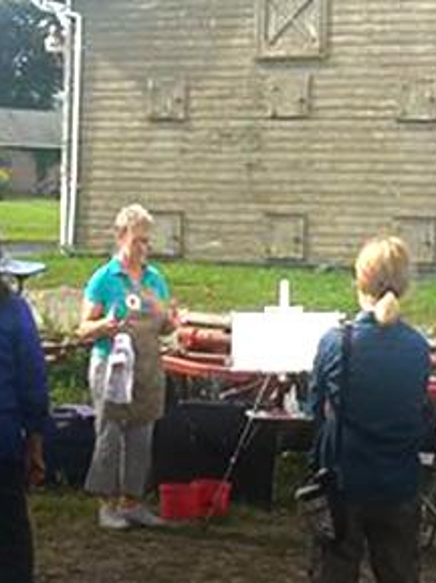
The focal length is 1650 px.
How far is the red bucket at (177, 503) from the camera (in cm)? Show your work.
Edges: (158, 499), (199, 499)
True size: about 21.4 cm
Apparent size = 199 - 158 = 41 px
Depth = focal length * true size / apparent size = 1650 * 21.4 / 41 = 861.2 cm
